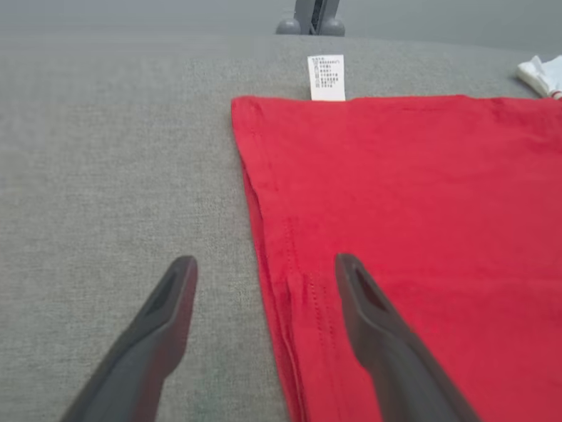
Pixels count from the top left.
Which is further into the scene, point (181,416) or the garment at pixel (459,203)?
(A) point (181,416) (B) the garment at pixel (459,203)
(B)

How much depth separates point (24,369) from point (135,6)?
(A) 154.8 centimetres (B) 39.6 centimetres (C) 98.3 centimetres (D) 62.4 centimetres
(B)

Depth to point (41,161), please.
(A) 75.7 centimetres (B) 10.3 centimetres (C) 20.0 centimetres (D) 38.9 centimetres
(C)

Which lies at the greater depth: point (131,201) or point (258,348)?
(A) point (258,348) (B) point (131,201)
(B)

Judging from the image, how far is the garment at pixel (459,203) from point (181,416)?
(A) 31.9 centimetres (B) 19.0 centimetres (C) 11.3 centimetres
(B)

